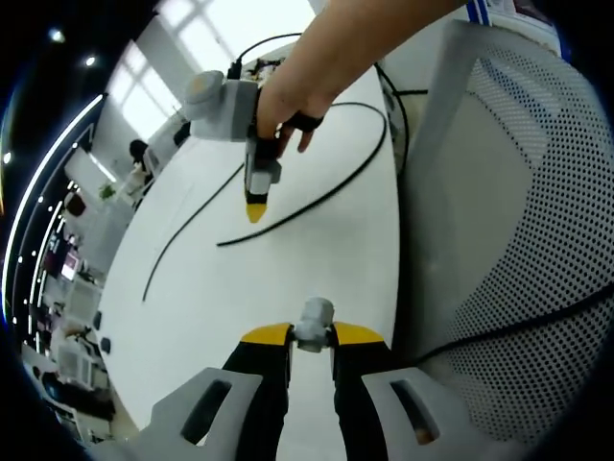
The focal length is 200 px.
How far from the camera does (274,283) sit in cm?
26.4

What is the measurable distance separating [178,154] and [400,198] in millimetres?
1199

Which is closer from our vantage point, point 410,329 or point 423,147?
point 410,329

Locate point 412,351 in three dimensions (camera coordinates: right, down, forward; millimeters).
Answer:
(104, 120, 163)

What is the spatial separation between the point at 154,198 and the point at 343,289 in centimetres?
91.1

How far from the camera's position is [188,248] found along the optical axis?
1.274 feet

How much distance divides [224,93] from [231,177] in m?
0.336

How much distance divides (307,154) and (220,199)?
0.222m

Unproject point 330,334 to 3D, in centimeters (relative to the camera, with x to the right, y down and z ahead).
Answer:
(1.2, 5.9, 10.8)

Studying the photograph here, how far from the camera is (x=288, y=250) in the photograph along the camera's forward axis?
0.935ft

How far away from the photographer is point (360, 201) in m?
0.282

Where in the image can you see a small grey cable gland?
[314,322]

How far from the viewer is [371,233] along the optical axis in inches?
9.81

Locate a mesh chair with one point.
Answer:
[517,240]

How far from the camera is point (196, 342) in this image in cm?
25.6

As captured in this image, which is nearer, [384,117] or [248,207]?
[248,207]

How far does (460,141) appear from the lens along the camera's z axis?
0.452 feet

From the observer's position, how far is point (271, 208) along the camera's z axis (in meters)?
0.344

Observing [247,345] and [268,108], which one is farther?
[268,108]
